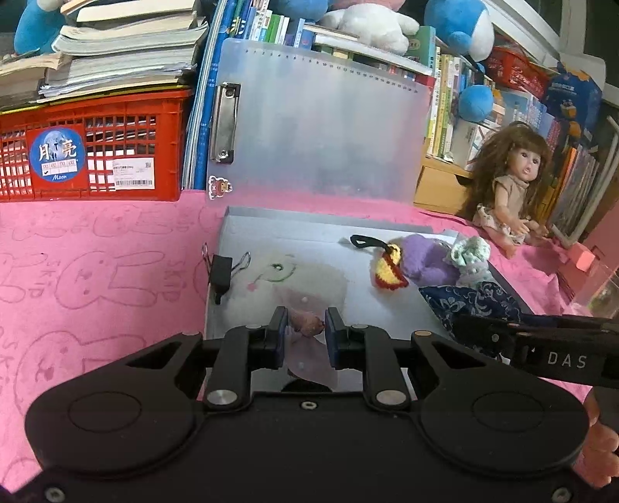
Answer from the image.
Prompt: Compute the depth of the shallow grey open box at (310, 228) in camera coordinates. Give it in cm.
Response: It's roughly 31.0 centimetres from the lens.

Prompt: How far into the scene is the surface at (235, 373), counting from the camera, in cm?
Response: The surface at (235, 373) sits about 7.0 centimetres away.

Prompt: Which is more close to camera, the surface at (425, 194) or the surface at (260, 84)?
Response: The closer one is the surface at (260, 84).

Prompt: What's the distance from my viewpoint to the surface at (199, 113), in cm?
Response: Close to 32.3 centimetres.

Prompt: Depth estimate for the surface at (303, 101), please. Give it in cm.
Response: Looks like 34.5 centimetres.

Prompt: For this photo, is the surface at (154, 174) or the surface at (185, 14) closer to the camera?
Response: Pretty sure it's the surface at (185, 14).

